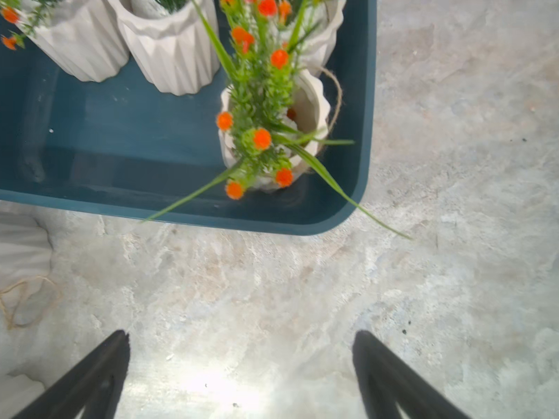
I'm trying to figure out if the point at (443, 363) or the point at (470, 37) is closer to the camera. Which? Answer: Looks like the point at (443, 363).
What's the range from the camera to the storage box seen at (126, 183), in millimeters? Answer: It's about 228 mm away.
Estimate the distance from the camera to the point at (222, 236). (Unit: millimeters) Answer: The point at (222, 236) sits about 240 mm away.
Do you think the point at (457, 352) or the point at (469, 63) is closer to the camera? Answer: The point at (457, 352) is closer to the camera.
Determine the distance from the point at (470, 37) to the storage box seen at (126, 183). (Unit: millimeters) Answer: roughly 418 mm
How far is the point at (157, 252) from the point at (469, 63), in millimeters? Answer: ~399 mm
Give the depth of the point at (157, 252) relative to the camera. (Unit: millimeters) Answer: 227 mm from the camera.
